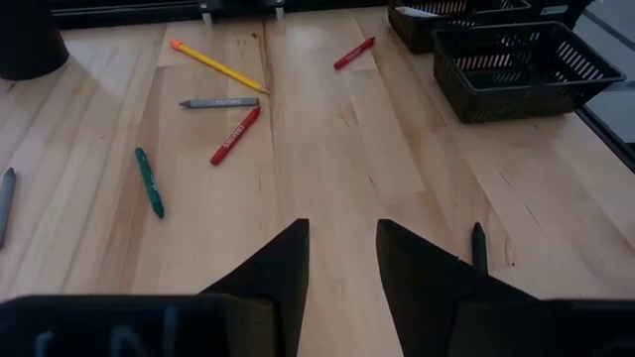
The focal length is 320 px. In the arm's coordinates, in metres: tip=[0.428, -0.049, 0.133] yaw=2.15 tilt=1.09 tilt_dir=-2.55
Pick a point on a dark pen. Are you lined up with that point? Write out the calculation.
Dark pen: at (478, 246)
Going straight down, the gripper lands at: (340, 349)
Gap right in the picture ≈ 0.111 m
Gap up in the picture ≈ 0.071 m
Picture right, in the arm's axes = (cos(yaw), sin(yaw)) = (cos(2.15), sin(2.15)) = (-0.547, 0.837)
Picture up, in the arm's axes = (-sin(yaw), cos(yaw)) = (-0.837, -0.547)
Move = gap right × picture right + gap up × picture up = 0.111 × (-0.547, 0.837) + 0.071 × (-0.837, -0.547) = (-0.120, 0.054) m
Target = tip + move = (0.428, -0.049) + (-0.120, 0.054) = (0.308, 0.005) m
Distance to move = √((-0.120)² + 0.054²) = 0.132 m
Lined up (within 0.02 m)? 0.132 ≥ 0.02, so no
